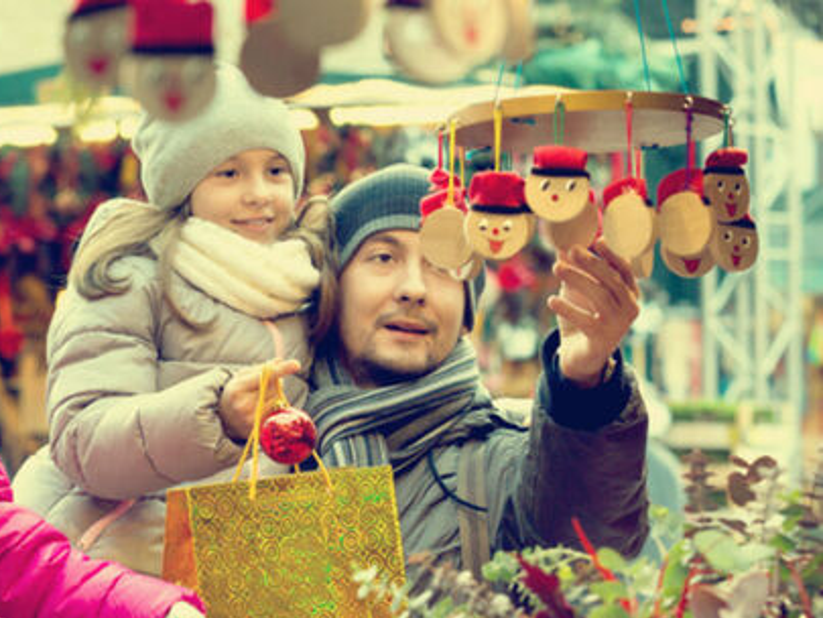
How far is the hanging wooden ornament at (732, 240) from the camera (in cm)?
304.7
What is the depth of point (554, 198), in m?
2.992
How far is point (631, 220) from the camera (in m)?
2.995
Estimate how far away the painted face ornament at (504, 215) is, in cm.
301.7
